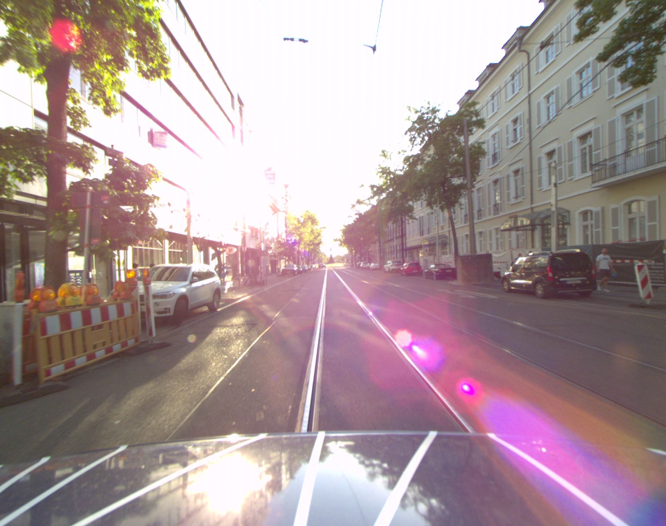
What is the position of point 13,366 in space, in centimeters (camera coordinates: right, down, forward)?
(-395, 128, 393)

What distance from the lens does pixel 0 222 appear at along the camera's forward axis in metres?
8.01

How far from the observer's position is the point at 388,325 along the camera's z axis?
8.45m

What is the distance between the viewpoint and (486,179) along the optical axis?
28.8m

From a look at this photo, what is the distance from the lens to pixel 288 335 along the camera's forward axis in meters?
7.65

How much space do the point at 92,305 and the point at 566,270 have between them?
565 inches

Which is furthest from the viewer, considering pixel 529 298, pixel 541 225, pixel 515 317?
pixel 541 225

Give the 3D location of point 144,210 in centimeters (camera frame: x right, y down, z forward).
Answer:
(-387, -107, 667)

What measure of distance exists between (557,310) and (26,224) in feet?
51.0

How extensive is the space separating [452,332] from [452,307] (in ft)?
13.3

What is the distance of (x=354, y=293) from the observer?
16844 millimetres

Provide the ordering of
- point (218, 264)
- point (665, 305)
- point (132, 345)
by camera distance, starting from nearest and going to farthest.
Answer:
1. point (132, 345)
2. point (665, 305)
3. point (218, 264)

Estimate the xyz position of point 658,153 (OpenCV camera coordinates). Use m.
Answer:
(13.31, -4.47, 14.03)

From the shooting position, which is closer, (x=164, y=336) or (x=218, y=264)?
(x=164, y=336)

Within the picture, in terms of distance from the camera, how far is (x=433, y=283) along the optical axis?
23.3 m

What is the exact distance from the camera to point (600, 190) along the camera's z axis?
55.9ft

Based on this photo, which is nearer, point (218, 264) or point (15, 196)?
point (15, 196)

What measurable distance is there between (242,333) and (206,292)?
3.57 m

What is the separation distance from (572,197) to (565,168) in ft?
5.96

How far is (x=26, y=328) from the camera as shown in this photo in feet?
13.7

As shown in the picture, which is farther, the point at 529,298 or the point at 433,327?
the point at 529,298

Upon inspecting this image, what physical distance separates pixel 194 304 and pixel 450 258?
30.1m

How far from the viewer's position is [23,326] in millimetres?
4346
